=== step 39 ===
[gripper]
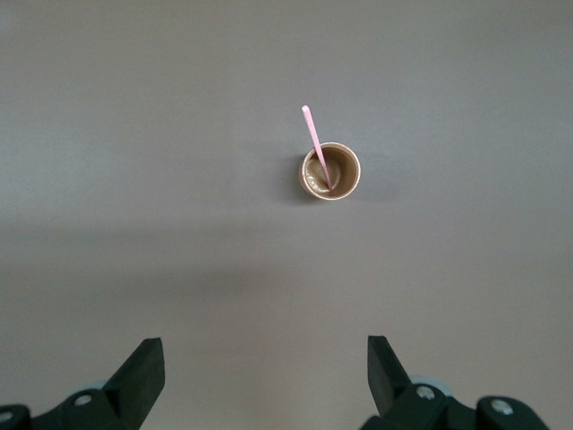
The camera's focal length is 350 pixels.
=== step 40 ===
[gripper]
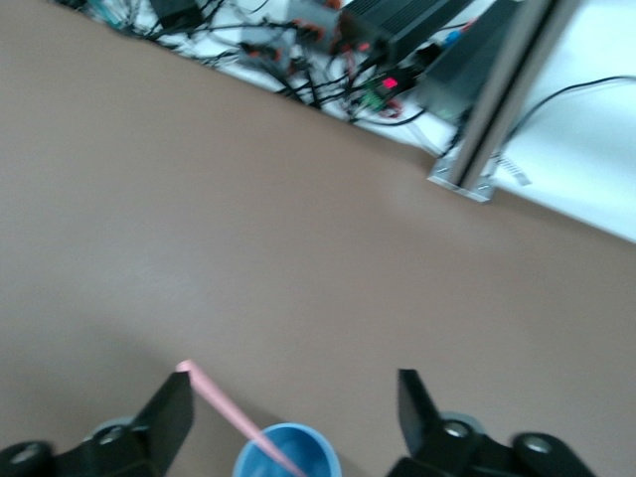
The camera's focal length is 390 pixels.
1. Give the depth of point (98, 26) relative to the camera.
26.6 inches
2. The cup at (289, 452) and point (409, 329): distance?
7.1 inches
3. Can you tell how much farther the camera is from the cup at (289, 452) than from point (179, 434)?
8.4 inches
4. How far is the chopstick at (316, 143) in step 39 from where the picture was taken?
18.2 inches
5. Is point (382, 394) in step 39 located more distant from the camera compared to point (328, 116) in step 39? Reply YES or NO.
NO
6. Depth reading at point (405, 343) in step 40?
16.8 inches
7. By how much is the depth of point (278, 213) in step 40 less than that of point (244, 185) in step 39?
4.0 inches
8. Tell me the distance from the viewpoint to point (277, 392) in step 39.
25.2 inches
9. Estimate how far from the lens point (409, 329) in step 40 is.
17.1 inches
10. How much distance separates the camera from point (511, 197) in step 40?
20.0 inches
